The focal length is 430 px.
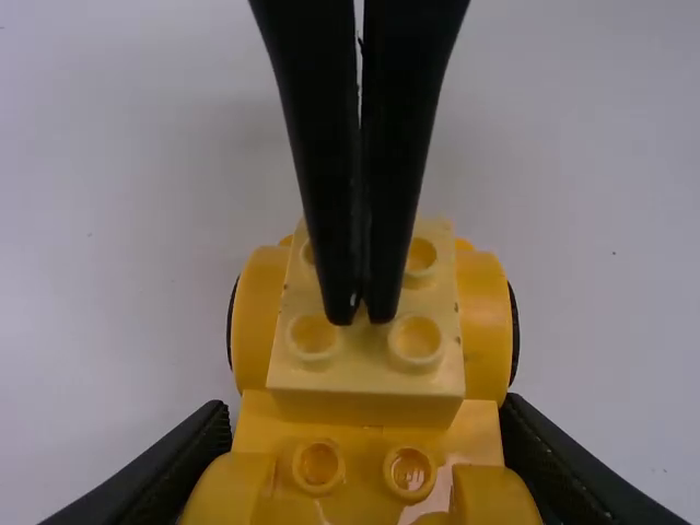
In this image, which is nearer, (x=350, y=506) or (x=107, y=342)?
(x=350, y=506)

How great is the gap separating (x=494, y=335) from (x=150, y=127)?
15.2 centimetres

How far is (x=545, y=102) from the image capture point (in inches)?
6.66

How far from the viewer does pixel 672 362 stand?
0.110 meters

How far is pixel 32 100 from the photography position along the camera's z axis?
17.7 cm

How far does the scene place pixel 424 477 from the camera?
7.4 cm

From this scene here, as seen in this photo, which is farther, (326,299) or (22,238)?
(22,238)

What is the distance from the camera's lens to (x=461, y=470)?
0.242 feet

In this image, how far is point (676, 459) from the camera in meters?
0.097

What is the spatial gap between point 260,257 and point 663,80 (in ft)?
0.612

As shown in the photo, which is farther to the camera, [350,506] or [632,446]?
[632,446]

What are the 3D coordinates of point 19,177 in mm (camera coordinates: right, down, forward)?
(-122, -32, 151)

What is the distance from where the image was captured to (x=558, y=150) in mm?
154

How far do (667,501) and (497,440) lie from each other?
0.054 metres

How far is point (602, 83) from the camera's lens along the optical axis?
0.576 ft

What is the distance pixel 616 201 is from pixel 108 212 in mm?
168

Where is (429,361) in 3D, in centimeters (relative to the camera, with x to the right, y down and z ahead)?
(1.1, 1.5, 6.6)

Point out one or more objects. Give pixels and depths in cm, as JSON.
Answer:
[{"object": "paler yellow block", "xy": [366, 366], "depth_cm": 6.8}]
